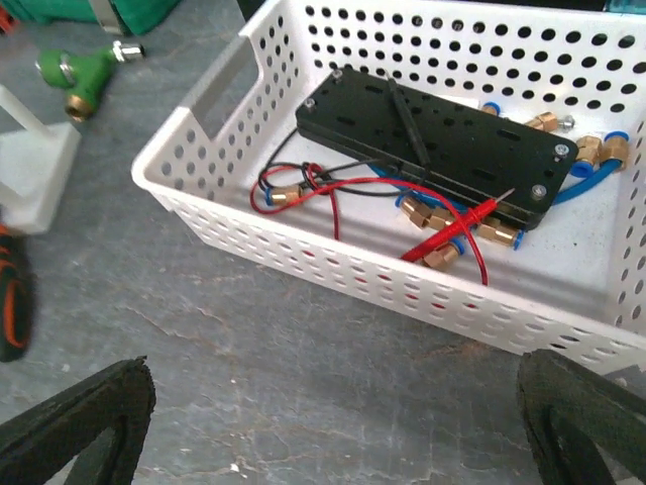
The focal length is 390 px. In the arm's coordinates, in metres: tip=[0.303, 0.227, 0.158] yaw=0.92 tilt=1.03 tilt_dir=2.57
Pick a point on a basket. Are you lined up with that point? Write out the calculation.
Basket: pixel (566, 293)
Going straight down, the gripper lands at: (361, 437)
Gap right in the picture ≈ 0.129 m
Gap up in the picture ≈ 0.077 m
Picture right, in the arm's axes = (cos(yaw), sin(yaw)) = (cos(0.92), sin(0.92)) = (0.606, 0.796)
Picture up, in the arm's axes = (-sin(yaw), cos(yaw)) = (-0.796, 0.606)
Move = gap right * picture right + gap up * picture up = 0.129 * (0.606, 0.796) + 0.077 * (-0.796, 0.606) = (0.017, 0.149) m
Goal = tip + move = (0.303, 0.227) + (0.017, 0.149) = (0.320, 0.376) m
Distance to move = sqrt(0.017^2 + 0.149^2) = 0.150 m
Lined up (within 0.02 m)? 0.150 >= 0.02, so no
